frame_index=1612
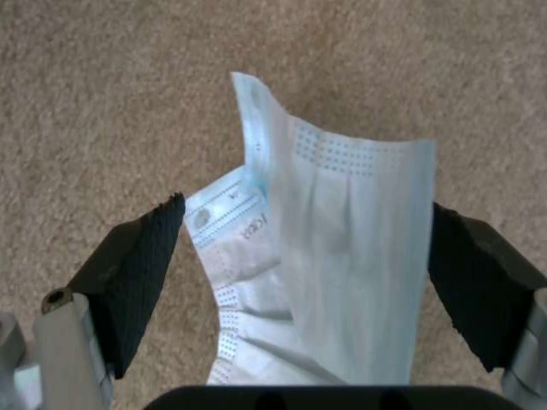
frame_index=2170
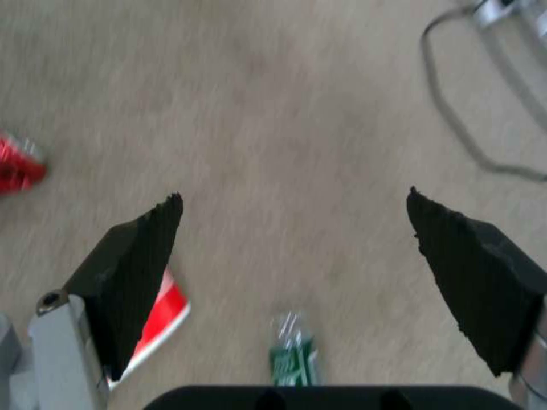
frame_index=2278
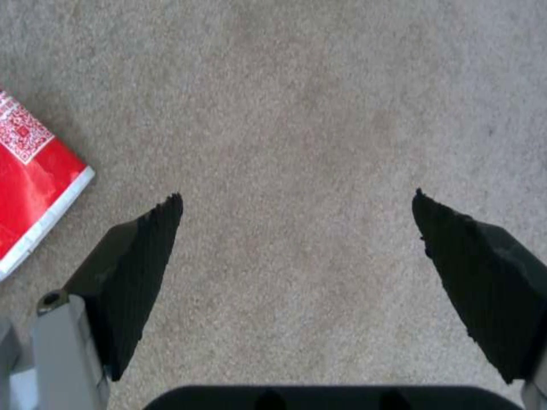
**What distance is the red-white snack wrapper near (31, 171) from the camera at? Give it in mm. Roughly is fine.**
209 mm

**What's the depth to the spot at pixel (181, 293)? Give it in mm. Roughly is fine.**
242 mm

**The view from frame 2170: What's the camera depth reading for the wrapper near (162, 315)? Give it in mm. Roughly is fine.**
328 mm

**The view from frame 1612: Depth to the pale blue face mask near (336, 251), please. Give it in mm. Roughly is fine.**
126 mm

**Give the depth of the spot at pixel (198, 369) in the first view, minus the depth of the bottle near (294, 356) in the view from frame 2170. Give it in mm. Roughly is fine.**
-172 mm

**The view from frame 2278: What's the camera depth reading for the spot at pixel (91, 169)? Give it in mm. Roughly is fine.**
231 mm

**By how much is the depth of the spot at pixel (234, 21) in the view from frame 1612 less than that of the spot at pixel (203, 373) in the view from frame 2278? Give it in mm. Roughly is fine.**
99 mm

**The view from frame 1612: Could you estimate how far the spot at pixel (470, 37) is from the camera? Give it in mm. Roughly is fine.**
133 mm

